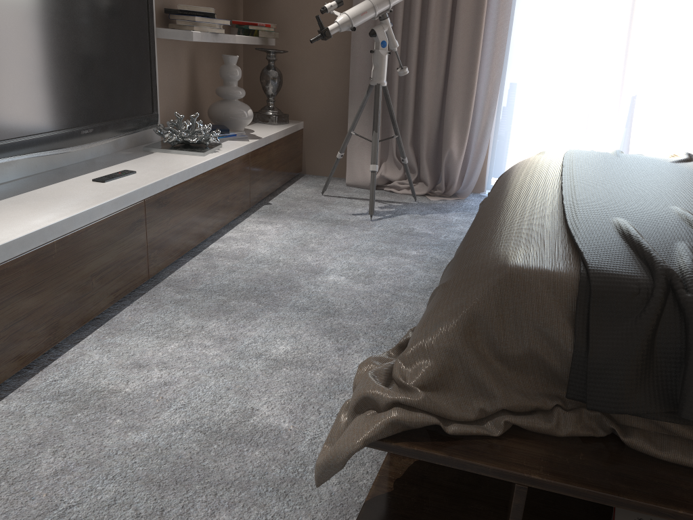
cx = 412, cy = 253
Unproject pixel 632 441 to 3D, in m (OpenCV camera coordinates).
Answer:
(0.41, 0.35, 1.12)

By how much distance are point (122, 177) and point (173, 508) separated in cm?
146

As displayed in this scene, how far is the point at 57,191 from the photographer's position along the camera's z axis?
201cm

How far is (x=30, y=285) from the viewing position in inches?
64.6

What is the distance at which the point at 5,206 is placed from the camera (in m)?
1.80

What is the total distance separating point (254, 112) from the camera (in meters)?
4.03

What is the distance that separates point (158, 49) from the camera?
3.05 m

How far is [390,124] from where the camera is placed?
4.19 metres

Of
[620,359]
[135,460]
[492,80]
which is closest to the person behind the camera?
[620,359]

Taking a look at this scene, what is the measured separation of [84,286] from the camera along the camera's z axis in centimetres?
189

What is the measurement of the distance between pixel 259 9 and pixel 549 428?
384cm

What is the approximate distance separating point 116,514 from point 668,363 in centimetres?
113

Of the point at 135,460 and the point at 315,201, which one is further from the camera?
the point at 315,201

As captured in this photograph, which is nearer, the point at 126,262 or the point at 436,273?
the point at 126,262

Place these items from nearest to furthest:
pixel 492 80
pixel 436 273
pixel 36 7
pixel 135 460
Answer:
pixel 135 460 → pixel 36 7 → pixel 436 273 → pixel 492 80

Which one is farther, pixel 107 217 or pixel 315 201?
pixel 315 201

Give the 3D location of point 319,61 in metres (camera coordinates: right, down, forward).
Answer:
(-0.65, -1.35, 4.20)

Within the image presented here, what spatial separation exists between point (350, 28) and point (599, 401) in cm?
274

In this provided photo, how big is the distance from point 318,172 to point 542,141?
1648 millimetres

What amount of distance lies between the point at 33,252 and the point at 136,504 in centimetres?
80

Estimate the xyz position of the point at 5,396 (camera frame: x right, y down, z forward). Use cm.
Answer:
(-106, 37, 155)

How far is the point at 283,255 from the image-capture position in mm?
2748

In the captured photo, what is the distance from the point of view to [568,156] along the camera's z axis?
234 cm
